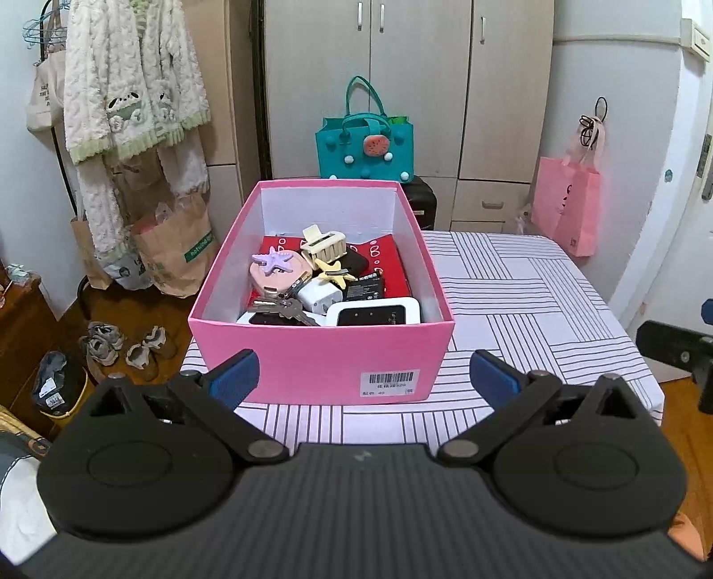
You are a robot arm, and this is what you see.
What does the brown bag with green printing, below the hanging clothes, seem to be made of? It seems to be made of brown paper.
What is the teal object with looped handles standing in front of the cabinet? It is a teal handbag with round decorations on it.
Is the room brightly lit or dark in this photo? The room is brightly lit, and things are easy to see.
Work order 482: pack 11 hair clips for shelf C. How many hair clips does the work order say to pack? The work order says to pack 11 hair clips.
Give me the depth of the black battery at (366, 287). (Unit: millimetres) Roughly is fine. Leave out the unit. 392
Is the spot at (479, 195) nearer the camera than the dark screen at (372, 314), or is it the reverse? dark screen at (372, 314)
